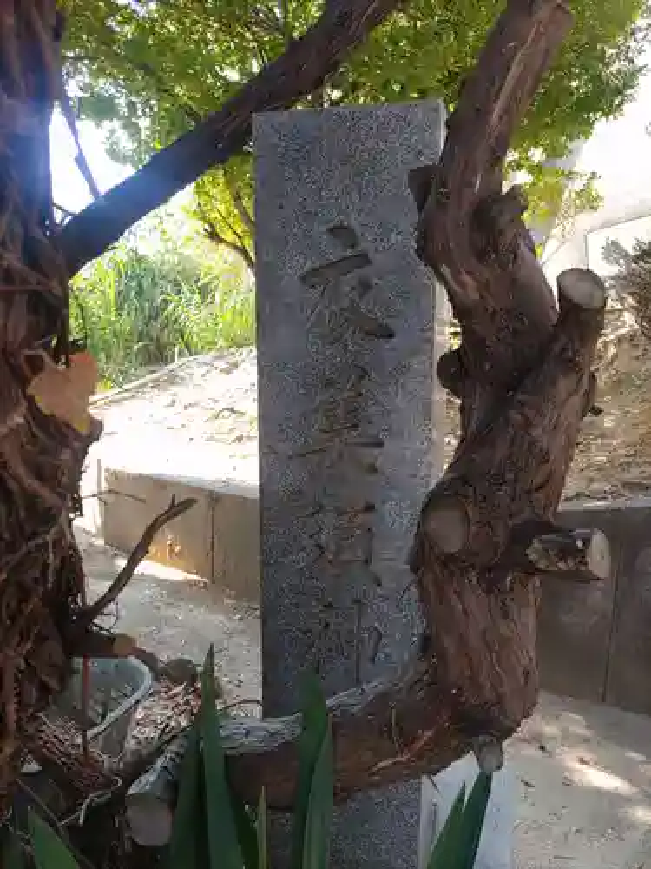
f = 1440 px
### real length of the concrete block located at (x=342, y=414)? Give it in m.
1.200 m

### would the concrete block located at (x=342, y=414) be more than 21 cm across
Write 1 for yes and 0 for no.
1

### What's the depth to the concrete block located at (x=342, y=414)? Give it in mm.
2295 mm

